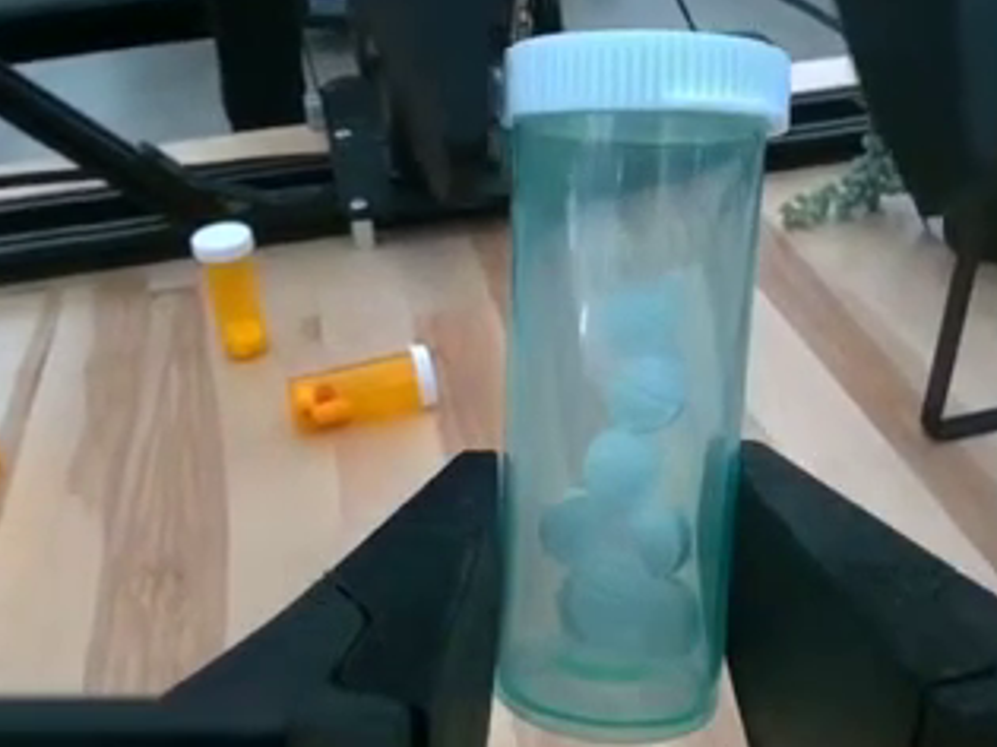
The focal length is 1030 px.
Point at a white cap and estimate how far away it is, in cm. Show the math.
Location: (574, 71)
Edges: (506, 72), (791, 86)
Apparent size = √((791 − 506)² + (86 − 72)²) = 285 px
Real size ≈ 2.6 cm
Depth = focal length × real size ÷ apparent size = 1030 × 2.6 ÷ 285 = 9.4 cm
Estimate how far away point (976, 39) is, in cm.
10.4
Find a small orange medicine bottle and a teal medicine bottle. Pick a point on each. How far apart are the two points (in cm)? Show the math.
Small orange medicine bottle: pixel (371, 390), depth ≈ 44.4 cm
Teal medicine bottle: pixel (647, 109), depth ≈ 9.3 cm
Gap across the image ≈ 8.5 cm
Depth gap = 44.4 − 9.3 = 35.1 cm
Total distance = √(gap across the image² + depth gap²) = √(8.5² + 35.1²) = 36.1 cm
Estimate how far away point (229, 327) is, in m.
0.489
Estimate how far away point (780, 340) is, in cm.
48.5
